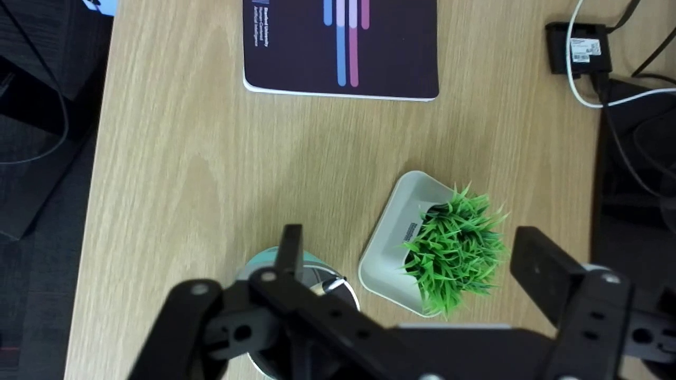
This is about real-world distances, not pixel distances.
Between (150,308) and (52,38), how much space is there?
100.8cm

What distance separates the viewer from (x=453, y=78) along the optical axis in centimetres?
43.3

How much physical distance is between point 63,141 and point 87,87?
6.39 inches

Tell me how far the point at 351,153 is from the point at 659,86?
450 millimetres

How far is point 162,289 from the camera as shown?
0.35 m

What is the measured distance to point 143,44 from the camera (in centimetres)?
34.0

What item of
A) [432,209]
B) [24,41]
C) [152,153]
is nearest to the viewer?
[152,153]

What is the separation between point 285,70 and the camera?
371 millimetres

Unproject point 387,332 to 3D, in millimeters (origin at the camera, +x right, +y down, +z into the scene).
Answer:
(11, 32, 87)

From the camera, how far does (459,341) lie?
0.09m

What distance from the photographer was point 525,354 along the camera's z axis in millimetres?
87

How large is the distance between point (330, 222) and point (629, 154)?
0.40 meters

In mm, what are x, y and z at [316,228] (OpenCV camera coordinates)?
(-22, 36, 388)

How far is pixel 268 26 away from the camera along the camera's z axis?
36.6cm

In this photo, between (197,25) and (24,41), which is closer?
(197,25)

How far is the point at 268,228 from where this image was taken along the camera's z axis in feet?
1.23

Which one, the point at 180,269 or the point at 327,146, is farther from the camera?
the point at 327,146

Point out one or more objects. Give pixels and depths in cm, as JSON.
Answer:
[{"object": "pale tray", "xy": [379, 266], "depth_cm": 41.0}, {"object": "dark Stanford HAI notebook", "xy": [343, 58], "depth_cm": 38.8}, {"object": "little green plant", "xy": [459, 254], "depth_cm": 34.2}]
